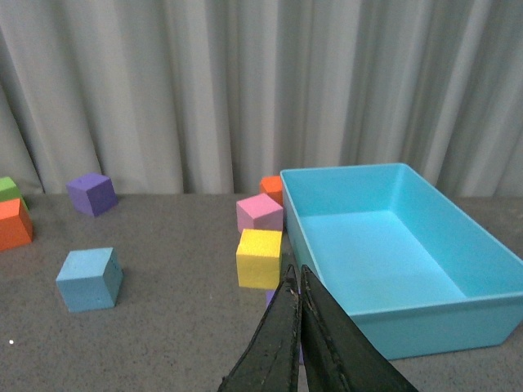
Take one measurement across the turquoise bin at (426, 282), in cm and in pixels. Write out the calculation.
True size ≈ 38.4 cm
Opposite edges: (287, 170), (497, 344)
Apparent size = sqrt((497 - 287)^2 + (344 - 170)^2) = 273 px
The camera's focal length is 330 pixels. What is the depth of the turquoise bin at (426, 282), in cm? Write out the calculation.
Depth = focal length * true size / apparent size = 330 * 38.4 / 273 = 46.4 cm
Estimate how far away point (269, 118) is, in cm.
66.3
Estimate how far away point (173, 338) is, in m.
0.40
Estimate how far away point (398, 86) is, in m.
0.62
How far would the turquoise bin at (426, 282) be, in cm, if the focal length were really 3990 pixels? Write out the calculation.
Depth = focal length * true size / apparent size = 3990 * 38.4 / 273 = 561.2 cm
